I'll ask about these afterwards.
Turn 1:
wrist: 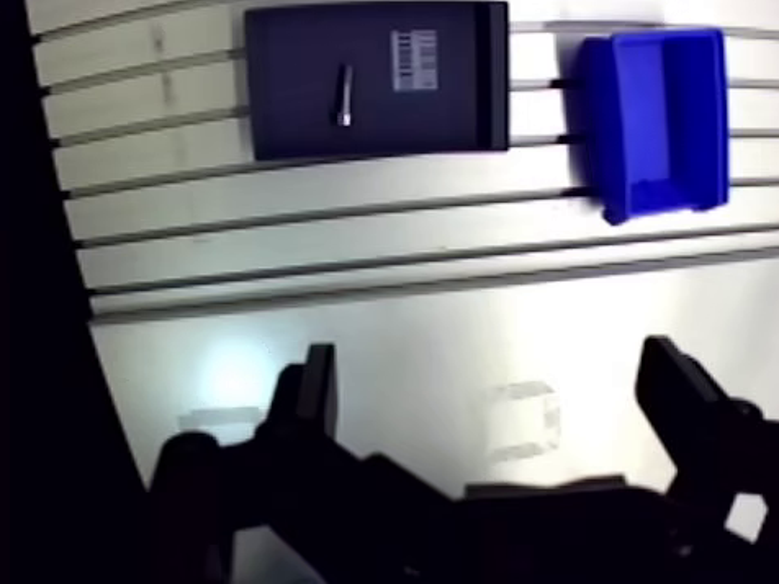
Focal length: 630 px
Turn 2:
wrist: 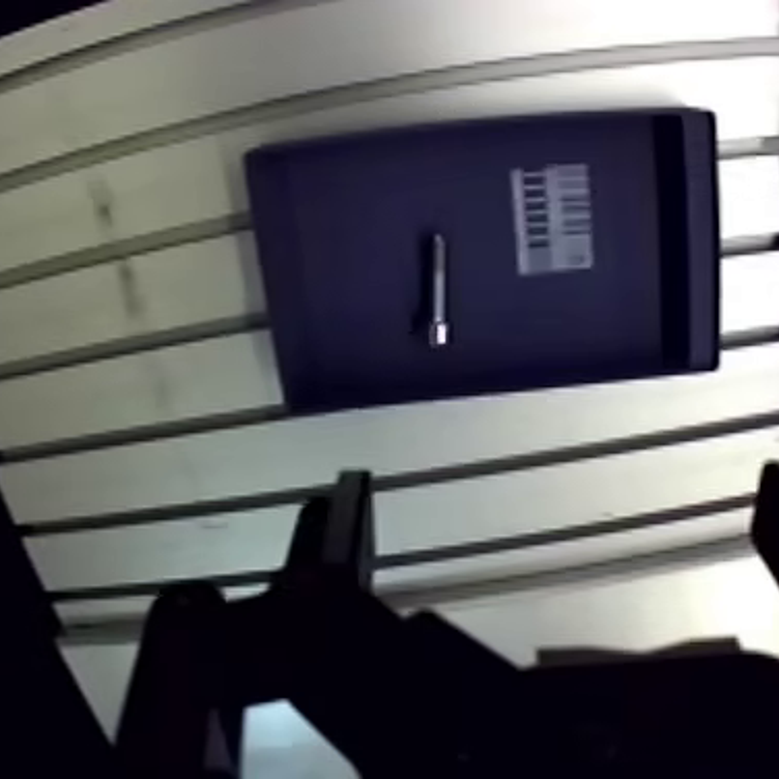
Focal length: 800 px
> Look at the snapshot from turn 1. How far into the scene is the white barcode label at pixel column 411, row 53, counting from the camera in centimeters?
roughly 49 cm
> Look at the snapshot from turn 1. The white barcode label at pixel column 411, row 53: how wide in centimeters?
roughly 4 cm
